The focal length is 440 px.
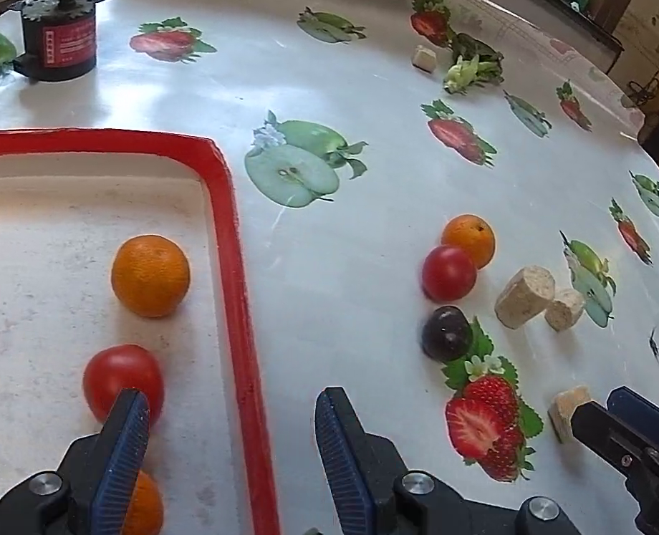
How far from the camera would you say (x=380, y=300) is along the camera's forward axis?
238mm

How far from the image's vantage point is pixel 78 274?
178 mm

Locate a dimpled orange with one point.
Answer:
(152,276)

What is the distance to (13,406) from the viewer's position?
13.4cm

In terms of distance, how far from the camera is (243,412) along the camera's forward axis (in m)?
0.159

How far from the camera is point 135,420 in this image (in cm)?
9.6

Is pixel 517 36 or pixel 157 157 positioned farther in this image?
pixel 517 36

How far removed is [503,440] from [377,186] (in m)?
0.177

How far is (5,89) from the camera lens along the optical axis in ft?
0.778

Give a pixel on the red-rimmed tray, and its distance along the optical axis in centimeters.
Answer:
(231, 245), 19.4 centimeters

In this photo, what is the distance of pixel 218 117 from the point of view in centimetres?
28.3

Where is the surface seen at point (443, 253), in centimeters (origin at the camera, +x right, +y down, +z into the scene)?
(6.4, -0.8, 24.1)

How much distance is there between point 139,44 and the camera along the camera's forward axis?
0.315m

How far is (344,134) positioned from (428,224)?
92 millimetres

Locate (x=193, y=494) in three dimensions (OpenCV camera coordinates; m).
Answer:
(-0.048, 0.087, 0.147)

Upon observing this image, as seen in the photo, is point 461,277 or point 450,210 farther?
point 450,210

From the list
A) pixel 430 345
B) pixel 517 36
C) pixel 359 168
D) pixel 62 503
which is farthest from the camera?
pixel 517 36

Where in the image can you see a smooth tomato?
(117,380)

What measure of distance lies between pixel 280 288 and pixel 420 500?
15.4 cm

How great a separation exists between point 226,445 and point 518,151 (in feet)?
1.299
